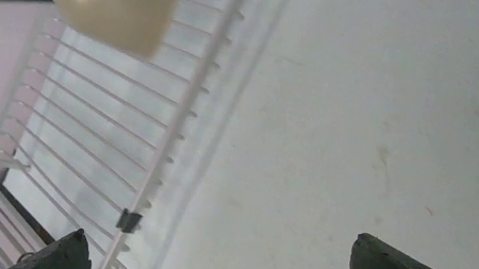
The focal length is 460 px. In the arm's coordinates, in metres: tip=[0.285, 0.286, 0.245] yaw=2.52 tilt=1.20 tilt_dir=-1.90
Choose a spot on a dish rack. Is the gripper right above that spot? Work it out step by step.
Dish rack: at (99, 146)
Where the gripper would land: (414, 266)
Error right in the image ≈ -0.357 m
Error up in the image ≈ 0.158 m
Image right, in the arm's axes = (cos(yaw), sin(yaw)) = (cos(2.52), sin(2.52)) = (-0.813, 0.582)
Image up, in the arm's axes = (-sin(yaw), cos(yaw)) = (-0.582, -0.813)
Move = error right × image right + error up × image up = -0.357 × (-0.813, 0.582) + 0.158 × (-0.582, -0.813) = (0.198, -0.336) m
Goal = tip + move = (0.285, 0.286) + (0.198, -0.336) = (0.483, -0.050) m
Length of the move = √(0.198² + (-0.336)²) = 0.390 m
Lined up (within 0.02 m)? 0.390 ≥ 0.02, so no
